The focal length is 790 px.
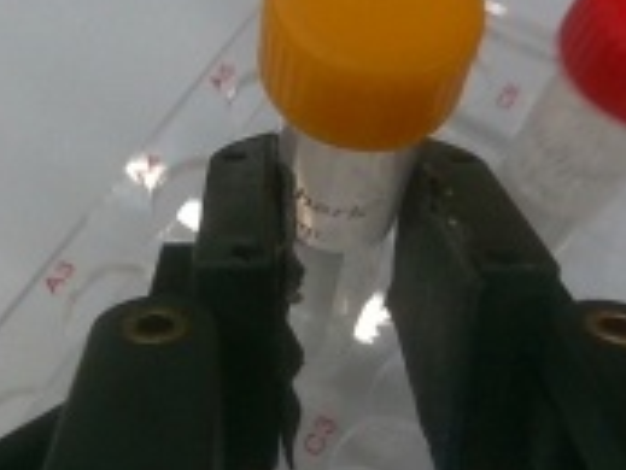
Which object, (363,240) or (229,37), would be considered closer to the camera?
(363,240)

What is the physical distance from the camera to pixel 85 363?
0.066 m

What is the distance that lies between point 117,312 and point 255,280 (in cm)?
1.3

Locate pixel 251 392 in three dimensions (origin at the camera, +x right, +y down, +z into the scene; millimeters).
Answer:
(-6, 16, 80)

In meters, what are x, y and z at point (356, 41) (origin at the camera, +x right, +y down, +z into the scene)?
(0.003, -0.014, 0.056)

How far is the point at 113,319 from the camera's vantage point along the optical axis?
71 millimetres

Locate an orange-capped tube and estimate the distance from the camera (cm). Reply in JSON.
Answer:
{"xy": [367, 34], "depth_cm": 5.6}

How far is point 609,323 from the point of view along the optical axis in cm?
7.4

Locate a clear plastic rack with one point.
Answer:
(95, 254)

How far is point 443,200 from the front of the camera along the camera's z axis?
86mm

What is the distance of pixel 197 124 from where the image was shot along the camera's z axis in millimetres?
137

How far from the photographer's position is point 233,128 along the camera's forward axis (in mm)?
138

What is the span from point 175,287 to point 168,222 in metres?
0.042

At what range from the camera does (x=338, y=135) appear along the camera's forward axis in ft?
0.203

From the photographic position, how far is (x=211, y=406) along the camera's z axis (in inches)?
2.42

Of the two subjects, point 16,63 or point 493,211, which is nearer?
point 493,211

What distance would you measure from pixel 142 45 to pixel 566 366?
7.67 inches

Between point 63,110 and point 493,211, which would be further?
point 63,110
